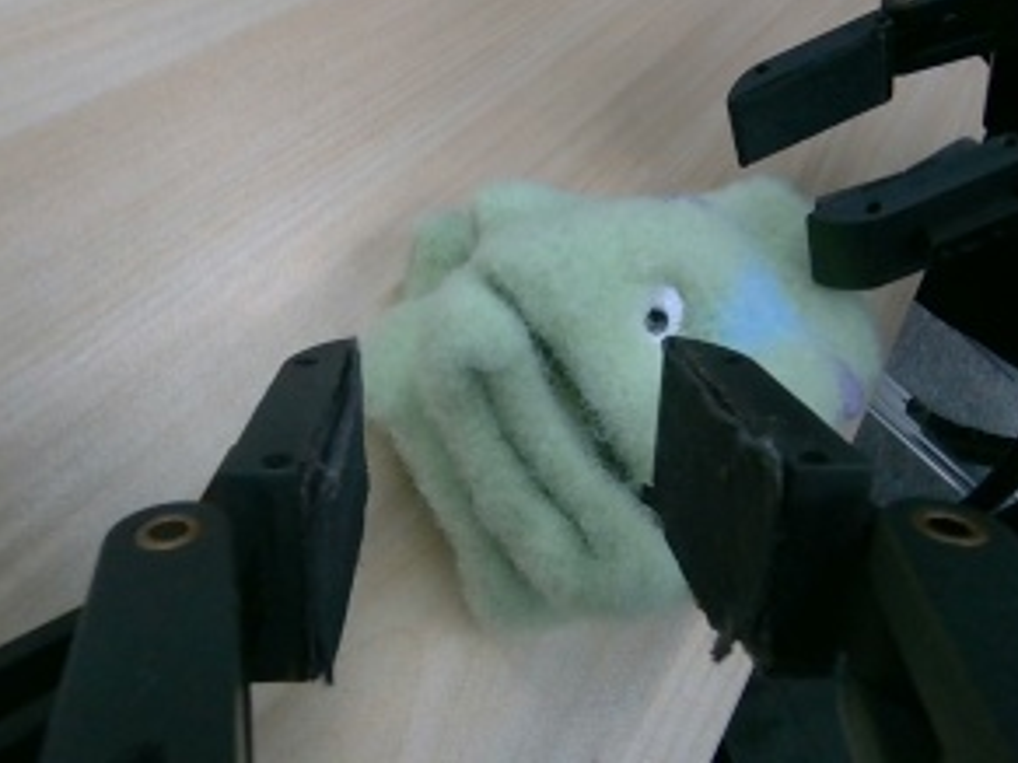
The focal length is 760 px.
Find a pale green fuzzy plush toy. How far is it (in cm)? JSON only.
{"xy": [561, 278], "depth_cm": 12.9}
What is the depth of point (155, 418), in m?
0.141
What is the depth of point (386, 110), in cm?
19.8
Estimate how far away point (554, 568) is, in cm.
13.0
